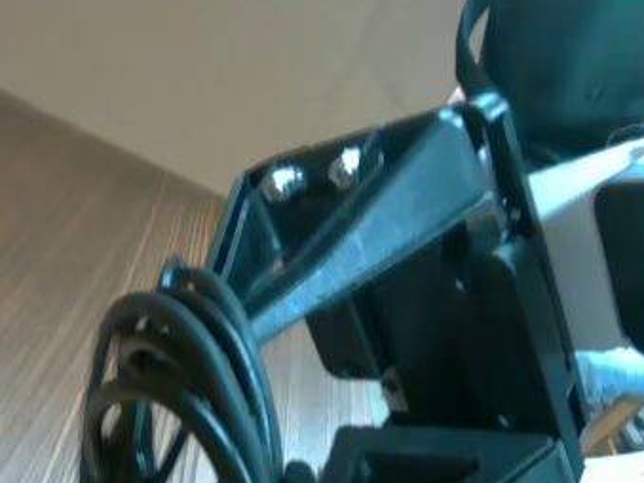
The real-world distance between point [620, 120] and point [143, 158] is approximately 697 mm.
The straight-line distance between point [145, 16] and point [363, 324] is 655 mm.
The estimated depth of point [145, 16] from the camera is 724 mm.
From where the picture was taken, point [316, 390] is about 621 mm away.
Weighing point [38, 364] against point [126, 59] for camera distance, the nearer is point [38, 364].
